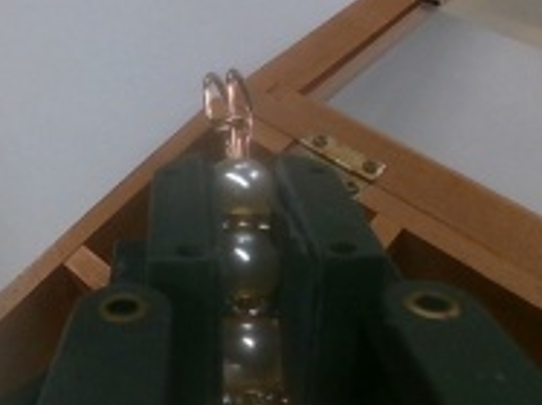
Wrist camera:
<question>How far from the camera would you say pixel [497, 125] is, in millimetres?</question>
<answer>around 249 mm</answer>
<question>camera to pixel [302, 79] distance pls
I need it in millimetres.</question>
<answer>around 205 mm</answer>
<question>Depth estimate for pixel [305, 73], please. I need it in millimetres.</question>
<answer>around 206 mm</answer>
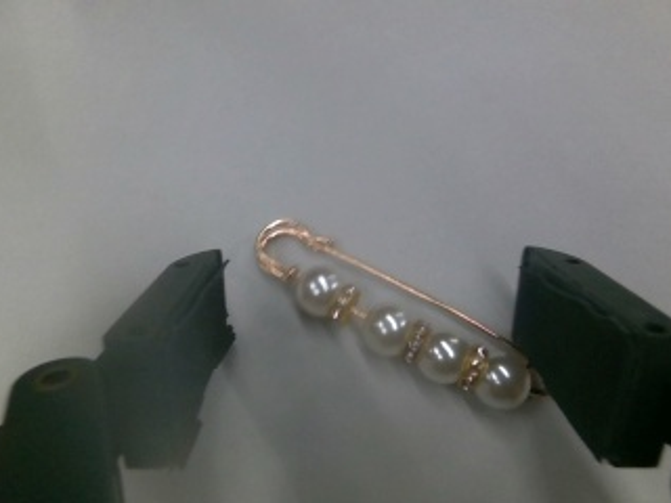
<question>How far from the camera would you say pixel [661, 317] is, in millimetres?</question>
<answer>around 66 mm</answer>
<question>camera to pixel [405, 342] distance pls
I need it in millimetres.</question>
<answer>around 105 mm</answer>
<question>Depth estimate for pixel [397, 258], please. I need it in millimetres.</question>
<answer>around 116 mm</answer>
